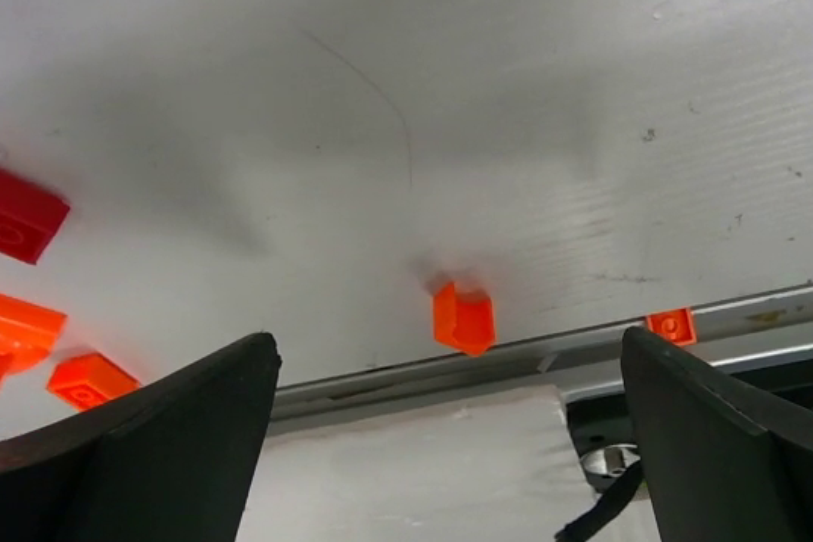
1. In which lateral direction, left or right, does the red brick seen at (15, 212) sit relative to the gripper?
left
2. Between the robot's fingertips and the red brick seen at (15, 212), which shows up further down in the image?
the robot's fingertips
